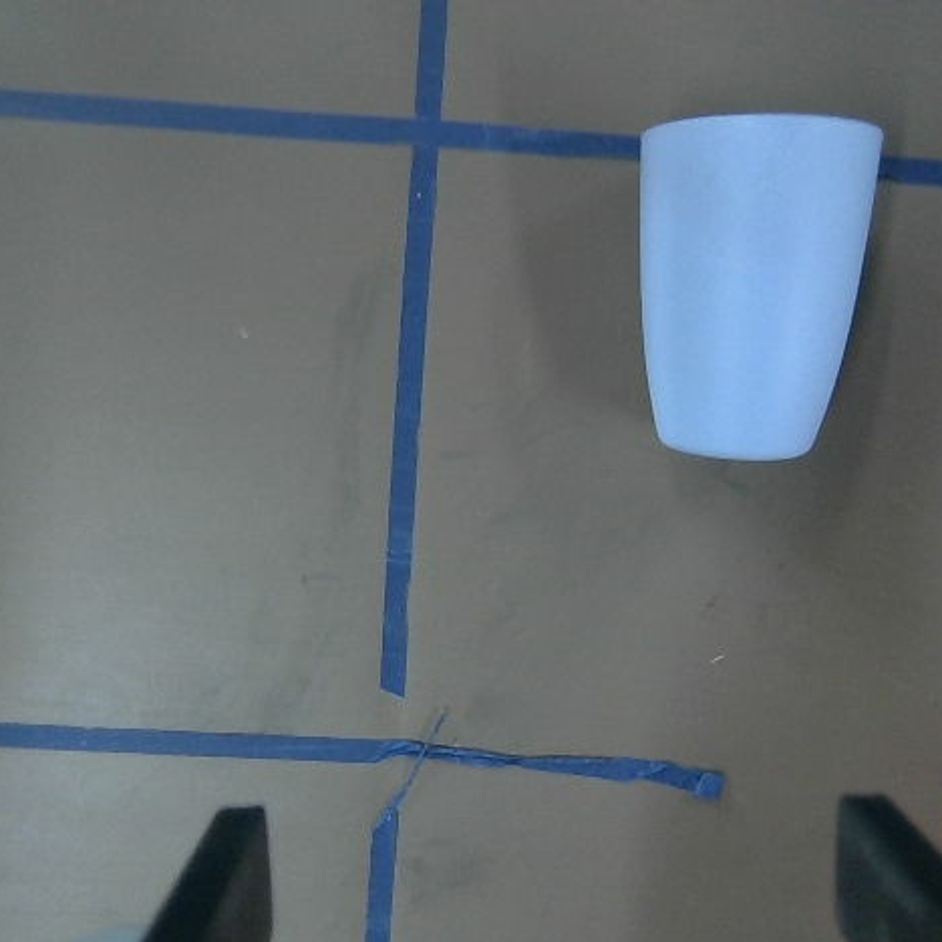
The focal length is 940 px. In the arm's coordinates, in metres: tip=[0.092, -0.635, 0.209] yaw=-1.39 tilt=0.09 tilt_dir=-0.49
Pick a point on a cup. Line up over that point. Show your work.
Cup: pixel (751, 200)
Spot straight below the gripper: (484, 614)
Error right in the picture ≈ 0.085 m
Error up in the picture ≈ 0.142 m
Picture right, in the arm's axes = (cos(yaw), sin(yaw)) = (cos(-1.39), sin(-1.39)) = (0.180, -0.984)
Picture up, in the arm's axes = (-sin(yaw), cos(yaw)) = (0.984, 0.180)
Move = error right × picture right + error up × picture up = 0.085 × (0.180, -0.984) + 0.142 × (0.984, 0.180) = (0.155, -0.058) m
Target = tip + move = (0.092, -0.635) + (0.155, -0.058) = (0.247, -0.693) m
Length of the move = √(0.155² + (-0.058)²) = 0.165 m
Lined up before moving (within 0.02 m)? 0.165 ≥ 0.02, so no
